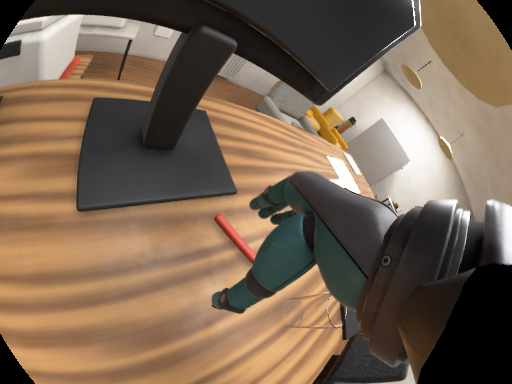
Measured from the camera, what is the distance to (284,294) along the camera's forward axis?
29.5 cm

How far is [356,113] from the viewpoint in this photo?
4088 mm

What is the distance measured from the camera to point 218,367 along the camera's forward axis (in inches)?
6.07

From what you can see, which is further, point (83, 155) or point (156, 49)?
point (156, 49)

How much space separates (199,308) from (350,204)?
0.232 m

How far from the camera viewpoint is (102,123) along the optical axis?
0.203 meters

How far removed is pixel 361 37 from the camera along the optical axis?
0.529ft

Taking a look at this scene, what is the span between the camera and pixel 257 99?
2810 mm

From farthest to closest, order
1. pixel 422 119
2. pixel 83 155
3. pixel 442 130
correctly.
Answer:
pixel 422 119 > pixel 442 130 > pixel 83 155

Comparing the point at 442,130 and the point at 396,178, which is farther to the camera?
the point at 396,178

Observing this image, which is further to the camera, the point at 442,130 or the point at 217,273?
the point at 442,130

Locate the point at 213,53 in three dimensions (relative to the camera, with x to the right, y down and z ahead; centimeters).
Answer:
(-4.7, -15.4, 15.0)

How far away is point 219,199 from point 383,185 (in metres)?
4.906

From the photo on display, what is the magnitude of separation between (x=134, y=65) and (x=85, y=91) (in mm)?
1943

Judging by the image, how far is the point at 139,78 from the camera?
127.1cm

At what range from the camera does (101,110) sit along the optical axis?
20.8 cm

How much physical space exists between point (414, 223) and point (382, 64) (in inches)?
221.18

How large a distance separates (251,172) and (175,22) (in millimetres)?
341

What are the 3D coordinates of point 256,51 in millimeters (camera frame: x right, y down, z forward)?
(1, -179, 175)

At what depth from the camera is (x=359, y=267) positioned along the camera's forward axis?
0.047 metres

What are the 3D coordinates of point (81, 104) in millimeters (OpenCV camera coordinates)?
(-337, -169, 188)

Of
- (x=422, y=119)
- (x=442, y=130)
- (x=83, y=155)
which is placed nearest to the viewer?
(x=83, y=155)

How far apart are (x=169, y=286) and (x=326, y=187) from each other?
0.219 meters
